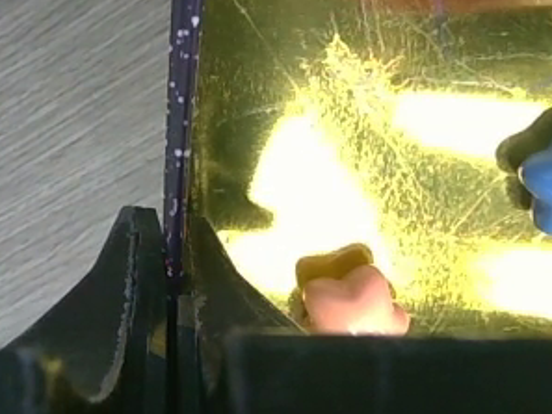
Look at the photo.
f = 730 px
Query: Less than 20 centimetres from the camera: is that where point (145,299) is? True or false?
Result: true
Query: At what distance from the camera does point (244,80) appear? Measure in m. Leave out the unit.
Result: 0.153
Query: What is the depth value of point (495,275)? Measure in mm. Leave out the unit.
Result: 180
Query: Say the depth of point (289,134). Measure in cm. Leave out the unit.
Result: 15.9
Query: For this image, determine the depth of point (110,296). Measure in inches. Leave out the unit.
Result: 3.7
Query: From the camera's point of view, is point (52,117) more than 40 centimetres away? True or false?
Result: false
